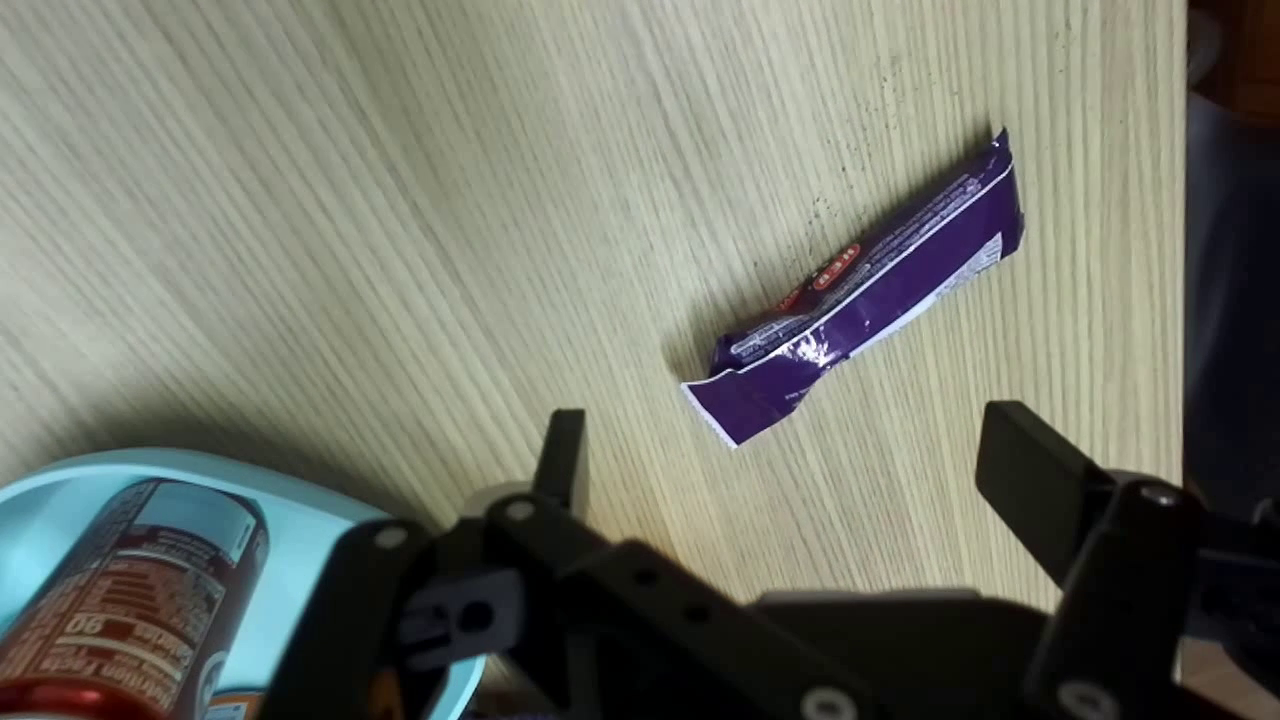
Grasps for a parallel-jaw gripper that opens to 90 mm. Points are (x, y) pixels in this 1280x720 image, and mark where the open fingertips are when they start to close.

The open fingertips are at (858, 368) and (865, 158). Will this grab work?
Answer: Yes

